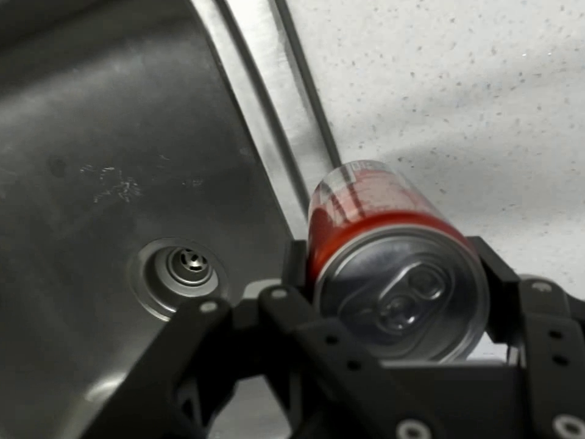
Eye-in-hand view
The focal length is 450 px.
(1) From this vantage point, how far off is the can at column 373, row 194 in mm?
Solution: 170 millimetres
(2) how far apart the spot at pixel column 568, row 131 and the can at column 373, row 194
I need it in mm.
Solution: 188 millimetres
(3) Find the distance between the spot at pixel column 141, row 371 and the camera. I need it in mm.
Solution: 94 millimetres
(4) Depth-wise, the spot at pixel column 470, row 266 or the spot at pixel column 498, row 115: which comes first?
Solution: the spot at pixel column 470, row 266
